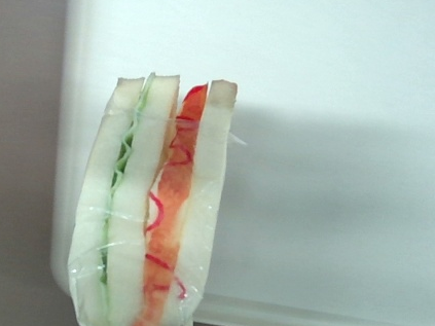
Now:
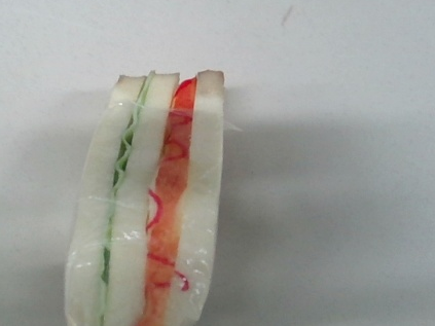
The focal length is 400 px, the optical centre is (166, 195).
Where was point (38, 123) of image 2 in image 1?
[253, 113]
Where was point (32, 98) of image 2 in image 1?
[255, 93]
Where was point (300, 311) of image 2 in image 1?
[410, 301]
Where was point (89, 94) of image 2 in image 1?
[300, 98]
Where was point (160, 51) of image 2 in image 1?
[367, 75]
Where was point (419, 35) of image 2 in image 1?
out of view
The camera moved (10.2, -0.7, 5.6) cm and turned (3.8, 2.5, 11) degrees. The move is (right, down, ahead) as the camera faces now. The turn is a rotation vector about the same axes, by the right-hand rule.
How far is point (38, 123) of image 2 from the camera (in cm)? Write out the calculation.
In image 1: (253, 113)
Lens distortion: small
With the camera's turn undone = (253, 113) rotated by (-3.8, -2.5, -11) degrees = (220, 128)
Parallax in x = 220 - 38 = 182 px
Pixels from centre = 220 - 166 = 54 px
Depth = (focal length * move right - pixels from centre * move ahead) / parallax = (400 * 10.2 - 54 * 5.6) / 182 = (4080 - 302.4) / 182 = 3777.6 / 182 = 20.8 cm
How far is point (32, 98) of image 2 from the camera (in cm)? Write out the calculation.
In image 1: (255, 93)
Lens distortion: small
With the camera's turn undone = (255, 93) rotated by (-3.8, -2.5, -11) degrees = (218, 108)
Parallax in x = 218 - 32 = 186 px
Pixels from centre = 218 - 166 = 52 px
Depth = (focal length * move right - pixels from centre * move ahead) / parallax = (400 * 10.2 - 52 * 5.6) / 186 = (4080 - 291.2) / 186 = 3788.8 / 186 = 20.4 cm
